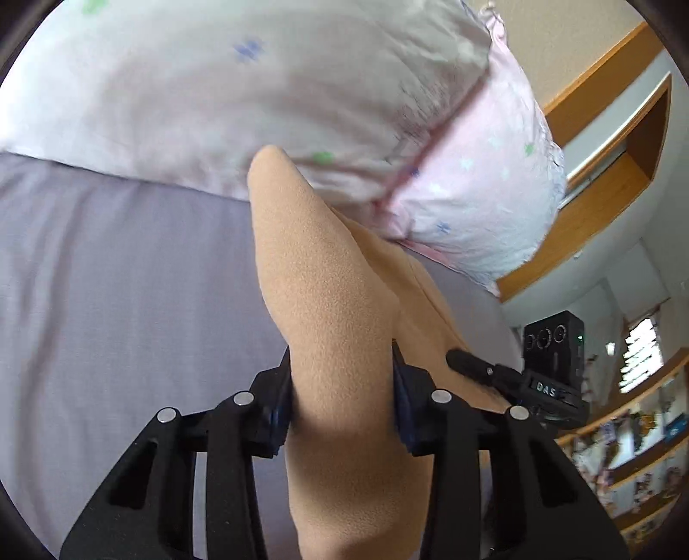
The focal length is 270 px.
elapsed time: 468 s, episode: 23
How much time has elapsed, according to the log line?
The elapsed time is 468 s.
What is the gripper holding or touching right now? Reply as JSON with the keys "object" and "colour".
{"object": "soft cloth", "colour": "tan"}
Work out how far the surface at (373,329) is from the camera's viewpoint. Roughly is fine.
11 cm
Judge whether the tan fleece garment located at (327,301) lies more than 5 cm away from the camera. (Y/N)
Y
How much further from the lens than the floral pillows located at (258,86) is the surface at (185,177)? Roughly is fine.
4 cm
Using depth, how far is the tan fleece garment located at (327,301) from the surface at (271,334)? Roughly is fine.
8 cm
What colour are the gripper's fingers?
The gripper's fingers are black.
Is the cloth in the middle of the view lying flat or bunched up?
It is bunched up, rising to a peak between the gripper's fingers.
